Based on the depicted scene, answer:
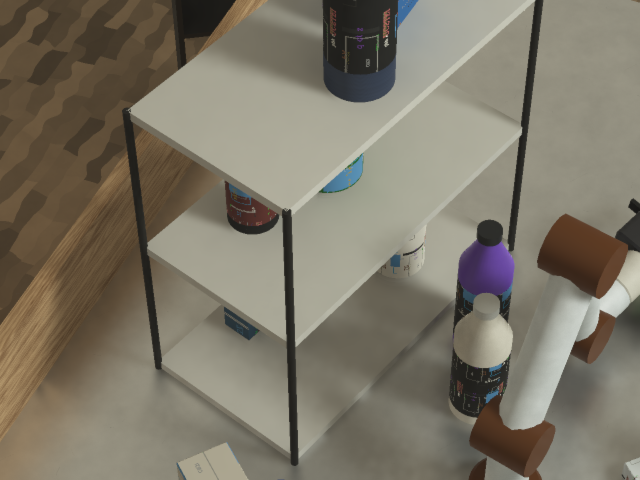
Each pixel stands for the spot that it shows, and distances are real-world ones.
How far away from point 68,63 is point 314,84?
6.319 feet

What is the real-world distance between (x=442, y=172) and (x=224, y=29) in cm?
45.5

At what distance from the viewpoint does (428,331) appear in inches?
85.90

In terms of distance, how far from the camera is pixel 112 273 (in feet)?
7.33

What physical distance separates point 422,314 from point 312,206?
254 mm

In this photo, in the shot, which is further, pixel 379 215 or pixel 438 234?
pixel 438 234

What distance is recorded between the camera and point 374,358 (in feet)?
7.02

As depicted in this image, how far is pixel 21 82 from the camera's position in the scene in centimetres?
364.4

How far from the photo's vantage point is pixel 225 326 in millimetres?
2174

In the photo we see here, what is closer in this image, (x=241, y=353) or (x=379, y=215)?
(x=379, y=215)

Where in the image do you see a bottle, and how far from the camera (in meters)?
(479, 358), 1.990 meters

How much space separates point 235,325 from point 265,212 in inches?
9.46

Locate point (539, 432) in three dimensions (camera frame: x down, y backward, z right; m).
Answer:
(0.207, -1.886, 0.236)

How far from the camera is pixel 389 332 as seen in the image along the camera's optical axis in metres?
2.17

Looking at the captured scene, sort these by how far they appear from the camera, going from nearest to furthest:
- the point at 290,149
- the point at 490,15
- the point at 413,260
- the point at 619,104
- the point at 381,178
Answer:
the point at 290,149
the point at 490,15
the point at 381,178
the point at 413,260
the point at 619,104

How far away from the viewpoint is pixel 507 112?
2.43 meters

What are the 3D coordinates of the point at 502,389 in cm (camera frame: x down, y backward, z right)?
(17.5, -205.5, 21.4)

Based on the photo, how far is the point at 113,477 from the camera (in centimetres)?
204.4
